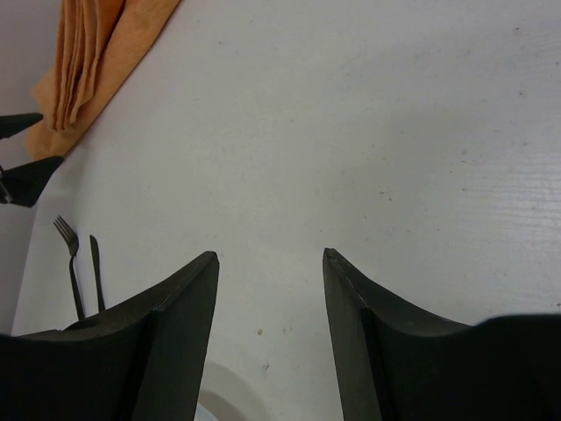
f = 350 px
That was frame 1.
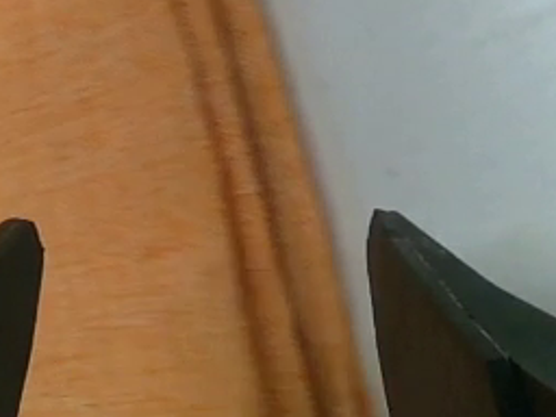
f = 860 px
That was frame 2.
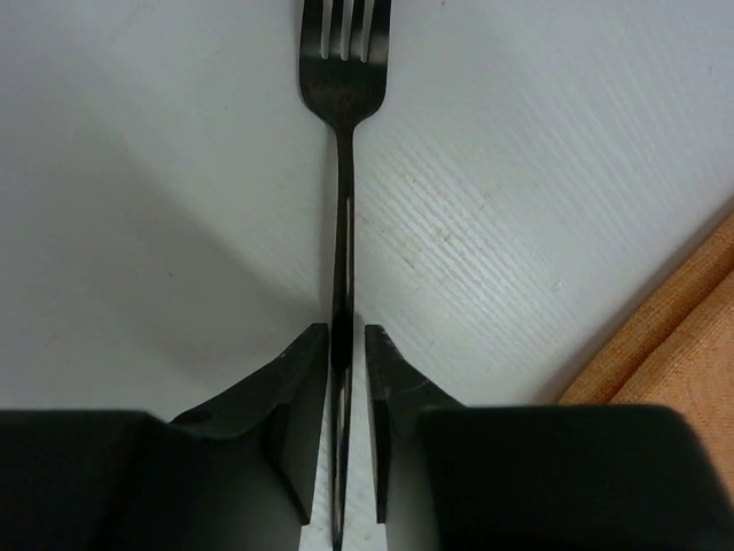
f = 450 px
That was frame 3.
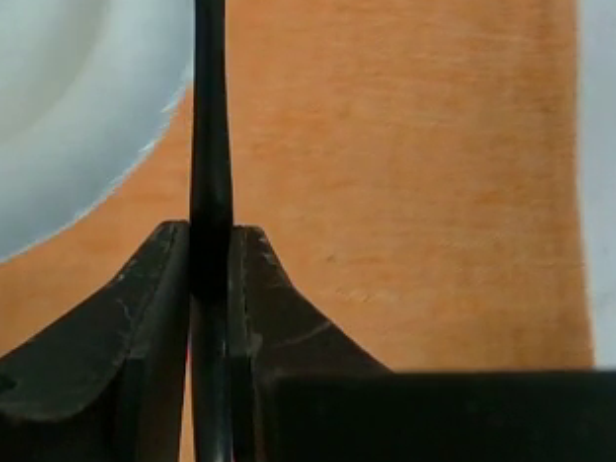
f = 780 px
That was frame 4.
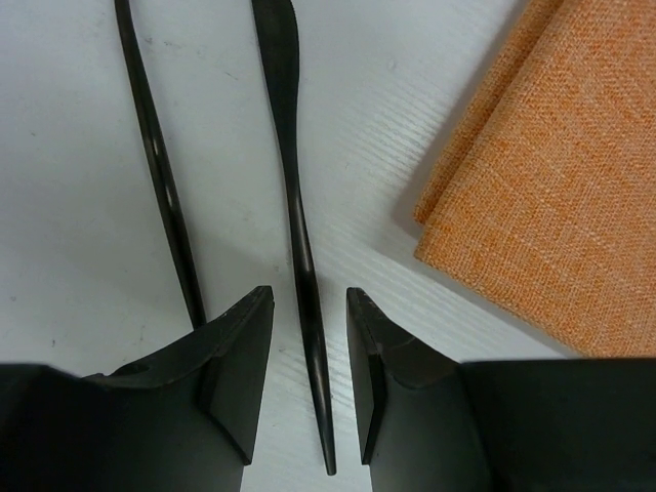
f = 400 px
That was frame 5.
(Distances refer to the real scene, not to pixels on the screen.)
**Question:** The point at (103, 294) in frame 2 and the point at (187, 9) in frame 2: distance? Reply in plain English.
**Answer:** 3.5 inches or so.

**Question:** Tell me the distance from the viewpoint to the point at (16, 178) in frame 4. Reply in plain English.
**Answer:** Maybe 8.2 inches.

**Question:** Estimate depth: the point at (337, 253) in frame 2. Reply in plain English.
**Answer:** Depth: 8.8 inches.

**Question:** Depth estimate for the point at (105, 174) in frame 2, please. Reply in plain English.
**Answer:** It's 9.8 inches away.

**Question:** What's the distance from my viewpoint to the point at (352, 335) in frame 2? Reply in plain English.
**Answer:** That's 8.6 inches.

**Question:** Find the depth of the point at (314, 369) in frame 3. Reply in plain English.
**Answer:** Estimated at 4.4 inches.

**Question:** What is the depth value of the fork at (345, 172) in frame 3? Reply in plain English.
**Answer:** The depth is 5.5 inches.

